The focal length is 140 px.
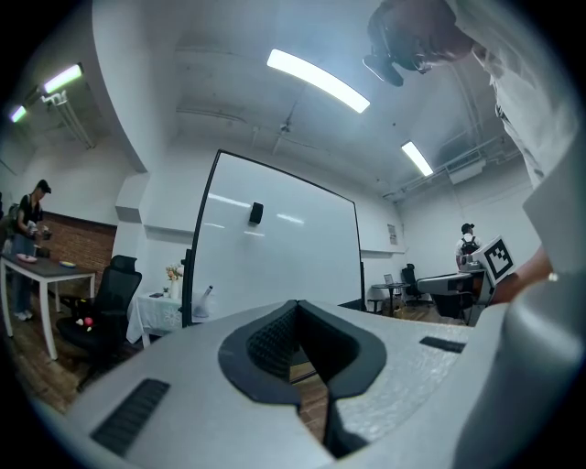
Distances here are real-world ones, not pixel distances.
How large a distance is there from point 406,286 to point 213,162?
3.569 m

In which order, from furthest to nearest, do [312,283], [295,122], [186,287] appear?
[295,122] → [312,283] → [186,287]

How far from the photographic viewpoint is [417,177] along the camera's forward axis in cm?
286.1

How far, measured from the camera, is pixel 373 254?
2.901 m

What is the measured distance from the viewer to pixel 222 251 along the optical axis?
1.948 ft

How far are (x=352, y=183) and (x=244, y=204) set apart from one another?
310.1 cm

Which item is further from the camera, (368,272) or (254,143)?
(368,272)

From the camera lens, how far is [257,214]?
0.692 m

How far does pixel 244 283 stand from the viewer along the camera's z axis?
0.616 m

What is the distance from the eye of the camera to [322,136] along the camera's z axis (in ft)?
7.124

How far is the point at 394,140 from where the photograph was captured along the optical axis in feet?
6.867

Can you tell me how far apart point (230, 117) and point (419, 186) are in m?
4.906

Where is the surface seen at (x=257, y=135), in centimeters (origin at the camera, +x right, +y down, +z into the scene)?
(-63.3, -169.1, 201.8)

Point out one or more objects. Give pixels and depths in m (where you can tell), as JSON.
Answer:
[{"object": "whiteboard", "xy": [274, 247], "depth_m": 0.739}, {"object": "black office chair", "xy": [104, 301]}, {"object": "table", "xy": [36, 268]}, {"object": "small black block", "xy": [255, 214], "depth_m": 0.686}]

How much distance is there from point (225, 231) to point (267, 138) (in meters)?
2.224

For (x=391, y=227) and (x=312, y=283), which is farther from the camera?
(x=391, y=227)

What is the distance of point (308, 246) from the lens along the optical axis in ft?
2.836

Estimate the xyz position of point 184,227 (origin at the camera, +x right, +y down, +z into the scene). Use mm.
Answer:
(-1445, -89, 1531)
